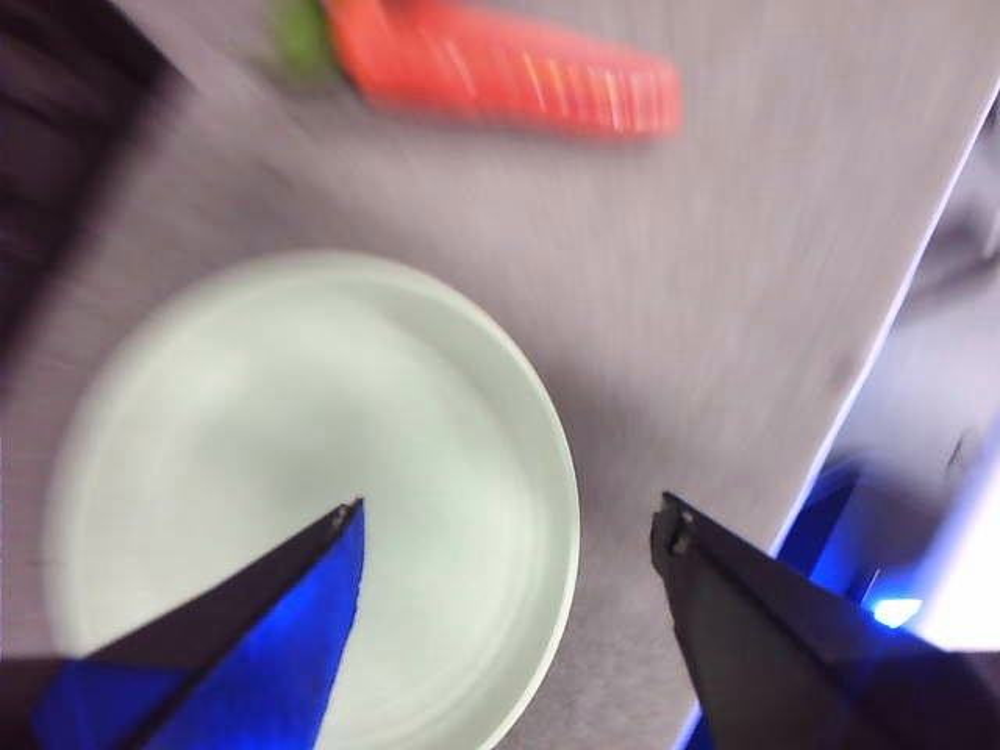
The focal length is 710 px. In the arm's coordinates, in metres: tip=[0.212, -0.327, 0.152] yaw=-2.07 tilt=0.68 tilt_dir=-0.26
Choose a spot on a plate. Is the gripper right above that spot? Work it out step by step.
Plate: at (296, 469)
Where the gripper would land: (583, 558)
Offset right in the picture ~ -0.114 m
Offset up in the picture ~ 0.036 m
Picture right, in the arm's axes = (cos(yaw), sin(yaw)) = (cos(-2.07), sin(-2.07)) = (-0.479, -0.878)
Picture up, in the arm's axes = (-sin(yaw), cos(yaw)) = (0.878, -0.479)
Move = offset right * picture right + offset up * picture up = -0.114 * (-0.479, -0.878) + 0.036 * (0.878, -0.479) = (0.086, 0.083) m
Goal = tip + move = (0.212, -0.327) + (0.086, 0.083) = (0.298, -0.244) m
Length of the move = sqrt(0.086**2 + 0.083**2) = 0.120 m
Lined up (within 0.02 m)? 0.120 >= 0.02, so no
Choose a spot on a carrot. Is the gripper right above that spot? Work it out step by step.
Carrot: at (500, 71)
Where the gripper would land: (583, 558)
Offset right in the picture ~ -0.023 m
Offset up in the picture ~ 0.186 m
Picture right, in the arm's axes = (cos(yaw), sin(yaw)) = (cos(-2.07), sin(-2.07)) = (-0.479, -0.878)
Picture up, in the arm's axes = (-sin(yaw), cos(yaw)) = (0.878, -0.479)
Move = offset right * picture right + offset up * picture up = -0.023 * (-0.479, -0.878) + 0.186 * (0.878, -0.479) = (0.174, -0.069) m
Goal = tip + move = (0.212, -0.327) + (0.174, -0.069) = (0.386, -0.396) m
Length of the move = sqrt(0.174**2 + (-0.069)**2) = 0.187 m
Lined up (within 0.02 m)? 0.187 >= 0.02, so no
